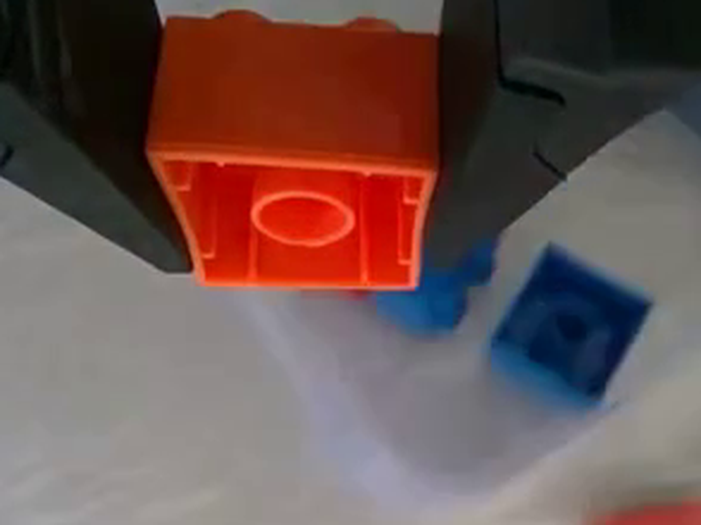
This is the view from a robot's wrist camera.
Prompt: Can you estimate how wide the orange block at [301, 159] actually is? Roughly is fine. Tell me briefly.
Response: Just about 3 cm.

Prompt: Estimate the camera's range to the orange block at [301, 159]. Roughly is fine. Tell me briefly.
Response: Estimated at 8 cm.

